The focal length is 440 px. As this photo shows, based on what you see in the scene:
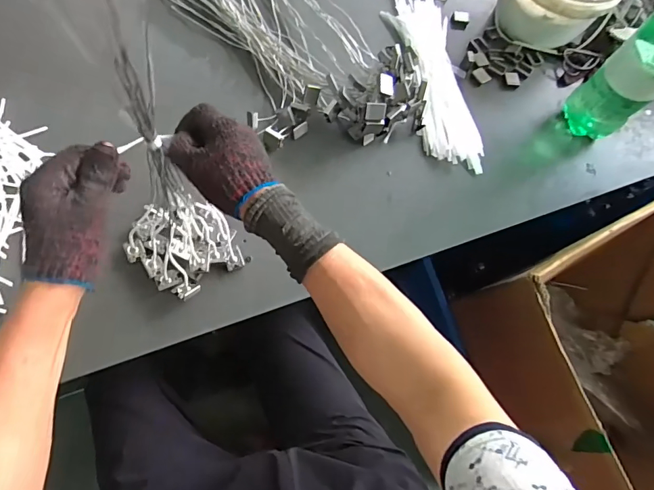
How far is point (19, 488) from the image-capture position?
340mm

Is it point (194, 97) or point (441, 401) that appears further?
point (194, 97)

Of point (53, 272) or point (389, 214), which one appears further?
point (389, 214)

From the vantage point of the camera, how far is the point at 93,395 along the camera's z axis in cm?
69.0

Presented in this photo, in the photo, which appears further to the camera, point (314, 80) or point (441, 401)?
point (314, 80)

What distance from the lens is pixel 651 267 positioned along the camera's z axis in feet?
3.702

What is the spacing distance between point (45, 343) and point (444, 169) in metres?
0.688

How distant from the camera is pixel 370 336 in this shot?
408mm

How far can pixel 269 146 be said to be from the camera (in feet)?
2.506

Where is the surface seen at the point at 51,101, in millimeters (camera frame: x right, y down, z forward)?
(-495, -258, 730)

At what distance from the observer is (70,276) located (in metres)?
0.353

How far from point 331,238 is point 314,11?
25.34 inches

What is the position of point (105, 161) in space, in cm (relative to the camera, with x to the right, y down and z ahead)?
(-19.5, -7.4, 36.6)

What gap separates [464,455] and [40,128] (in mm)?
793

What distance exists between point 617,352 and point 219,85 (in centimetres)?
115.5

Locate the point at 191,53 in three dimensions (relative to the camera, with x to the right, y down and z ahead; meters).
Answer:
(-0.266, -0.375, 0.805)

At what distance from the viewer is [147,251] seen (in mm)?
664

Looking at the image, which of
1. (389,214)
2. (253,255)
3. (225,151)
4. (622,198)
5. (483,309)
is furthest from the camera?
(622,198)

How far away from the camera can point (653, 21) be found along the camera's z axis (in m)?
0.722

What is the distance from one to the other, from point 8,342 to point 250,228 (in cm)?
22.1

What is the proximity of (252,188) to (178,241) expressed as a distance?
28.3 cm

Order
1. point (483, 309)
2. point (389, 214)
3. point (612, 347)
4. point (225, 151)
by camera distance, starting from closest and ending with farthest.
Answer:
point (225, 151), point (389, 214), point (483, 309), point (612, 347)

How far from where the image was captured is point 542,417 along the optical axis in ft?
2.651
